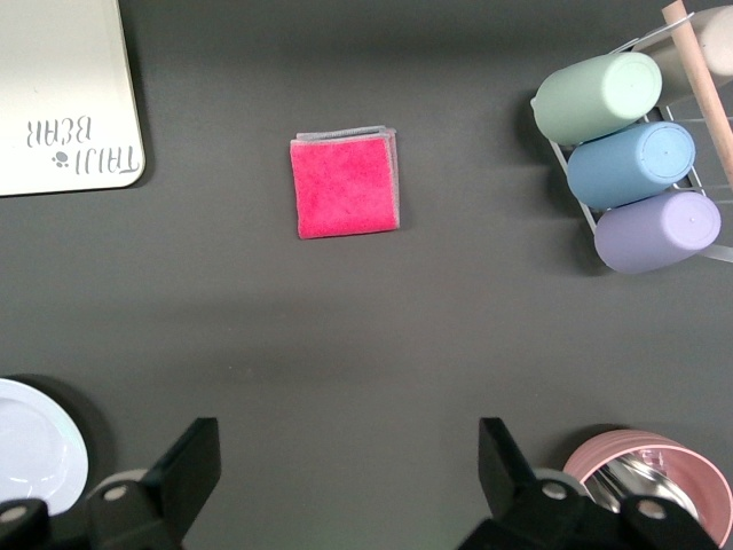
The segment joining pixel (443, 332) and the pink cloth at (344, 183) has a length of 22.6 cm.
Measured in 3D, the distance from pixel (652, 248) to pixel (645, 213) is 3.2 cm.
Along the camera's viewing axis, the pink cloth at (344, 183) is 51.4 cm out.
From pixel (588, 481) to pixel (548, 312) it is 22.4 cm.
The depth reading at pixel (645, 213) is 40.6 cm.
